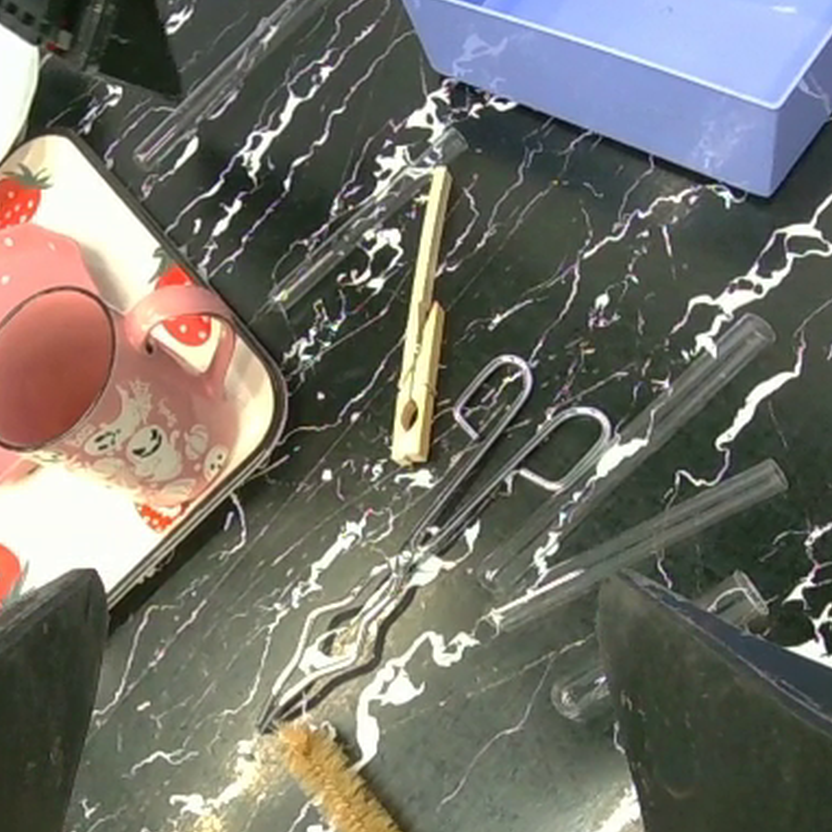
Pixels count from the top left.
> If you numbered the tube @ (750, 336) and the pink cup from left to right, which would get number 1: the pink cup or the tube?
[a] the pink cup [b] the tube
[a]
> The gripper is over the tube and must go to the pink cup. Which way across the image should it move, left or right?
[a] right [b] left
[b]
